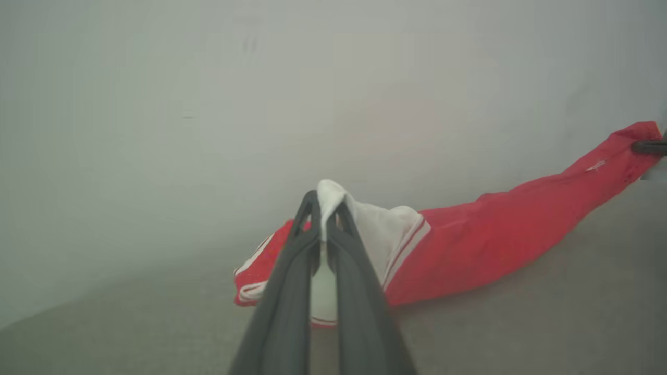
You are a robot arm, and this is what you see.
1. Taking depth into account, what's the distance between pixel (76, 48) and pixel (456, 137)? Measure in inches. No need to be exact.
About 25 in.
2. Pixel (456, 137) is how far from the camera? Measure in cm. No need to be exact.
About 50 cm.
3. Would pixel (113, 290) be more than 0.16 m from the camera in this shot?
Yep.
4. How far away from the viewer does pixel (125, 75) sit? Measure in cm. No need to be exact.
About 35 cm.
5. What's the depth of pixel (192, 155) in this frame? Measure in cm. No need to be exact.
About 41 cm.
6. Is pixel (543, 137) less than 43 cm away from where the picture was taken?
Nope.
